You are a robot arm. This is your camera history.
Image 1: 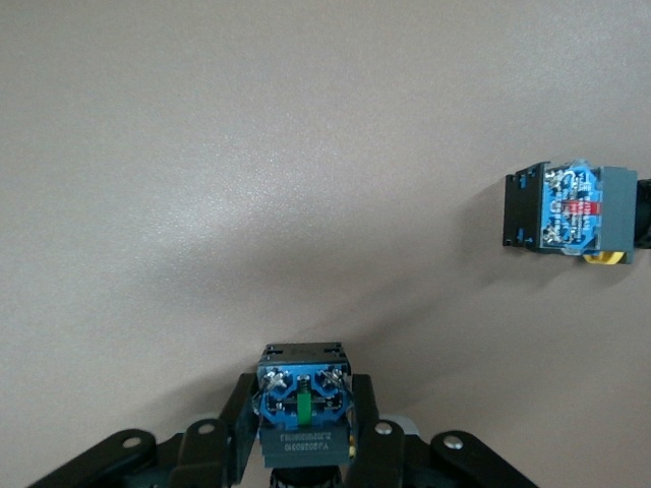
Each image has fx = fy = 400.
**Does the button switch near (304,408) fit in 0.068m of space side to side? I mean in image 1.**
Yes.

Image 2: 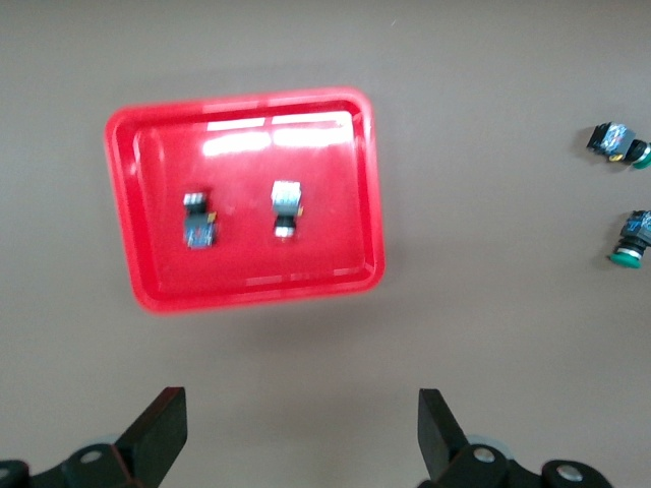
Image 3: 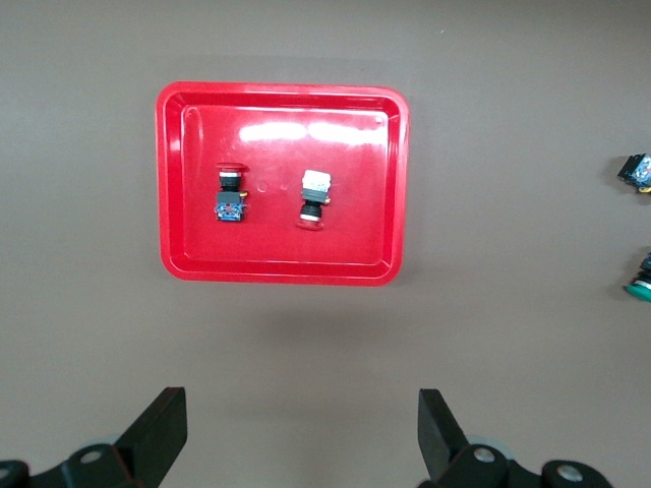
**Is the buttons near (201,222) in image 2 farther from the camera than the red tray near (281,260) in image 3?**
No.

